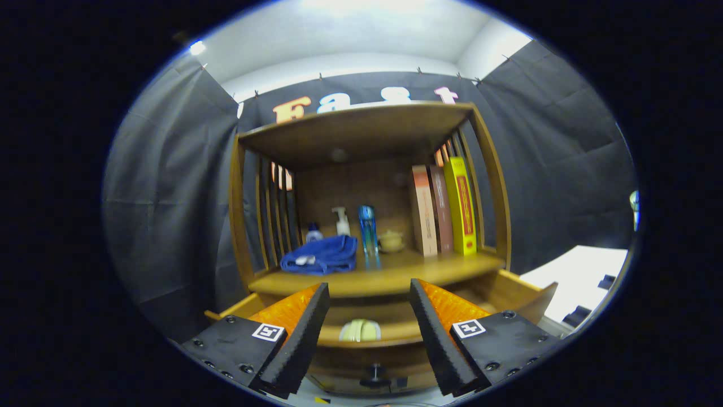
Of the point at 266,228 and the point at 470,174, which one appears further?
the point at 266,228

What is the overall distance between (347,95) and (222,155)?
3.447 ft

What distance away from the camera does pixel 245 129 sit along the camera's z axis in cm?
116.9

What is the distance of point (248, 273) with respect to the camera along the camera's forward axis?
13.23 inches

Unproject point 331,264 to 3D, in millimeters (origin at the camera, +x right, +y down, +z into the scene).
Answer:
(-83, 144, 414)

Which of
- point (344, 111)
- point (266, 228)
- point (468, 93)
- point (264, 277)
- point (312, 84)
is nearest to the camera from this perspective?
point (344, 111)

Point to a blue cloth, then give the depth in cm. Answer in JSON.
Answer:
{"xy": [322, 255], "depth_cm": 43.7}

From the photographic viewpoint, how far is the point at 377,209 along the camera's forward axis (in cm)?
68.4

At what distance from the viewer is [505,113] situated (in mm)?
921

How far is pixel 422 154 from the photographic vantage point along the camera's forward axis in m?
0.654

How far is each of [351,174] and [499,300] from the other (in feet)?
2.160

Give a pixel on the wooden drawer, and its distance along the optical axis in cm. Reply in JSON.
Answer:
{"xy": [390, 334], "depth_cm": 27.4}

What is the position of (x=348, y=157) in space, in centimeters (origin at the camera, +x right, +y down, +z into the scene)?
(-6.6, -21.7, 63.7)

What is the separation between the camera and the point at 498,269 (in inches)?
11.37

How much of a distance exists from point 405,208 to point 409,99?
1.006 meters

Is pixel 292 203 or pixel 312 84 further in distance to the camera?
pixel 312 84

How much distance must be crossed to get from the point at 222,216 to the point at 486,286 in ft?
4.169

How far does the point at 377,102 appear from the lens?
44.06 inches

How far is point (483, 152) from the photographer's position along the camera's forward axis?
333mm
